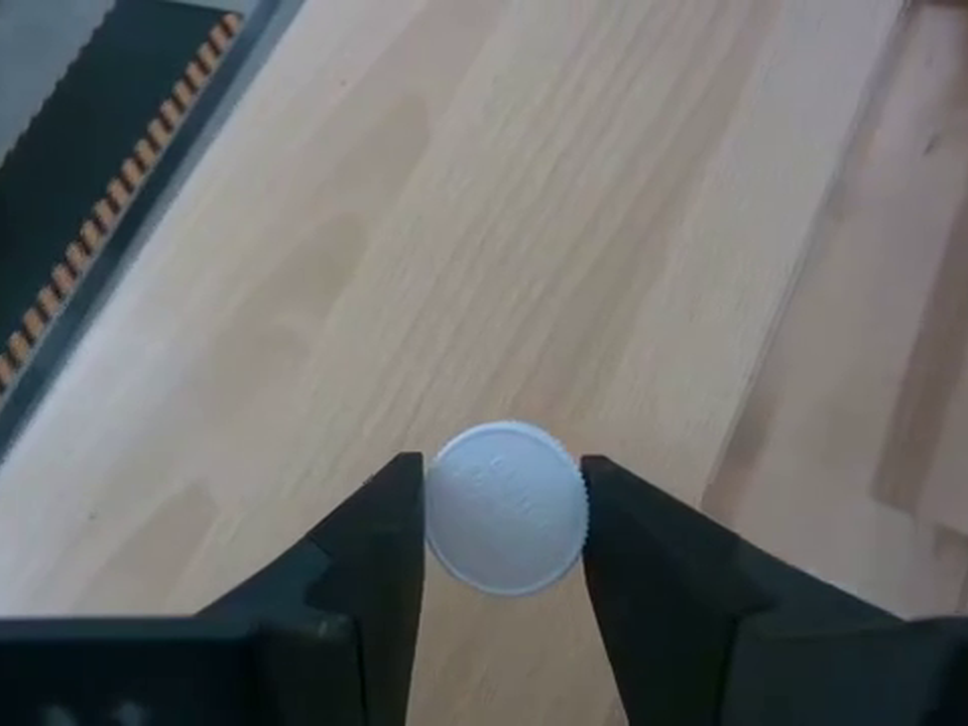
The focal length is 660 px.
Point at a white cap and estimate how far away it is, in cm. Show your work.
Position in the image: (507, 505)
Endpoints: (507, 422), (507, 593)
Apparent span = 593 − 422 = 171 px
True span ≈ 2.5 cm
Depth = focal length × true span / apparent span = 660 × 2.5 / 171 = 9.6 cm
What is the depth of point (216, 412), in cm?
19.4
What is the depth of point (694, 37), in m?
0.20
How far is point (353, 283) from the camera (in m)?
0.20
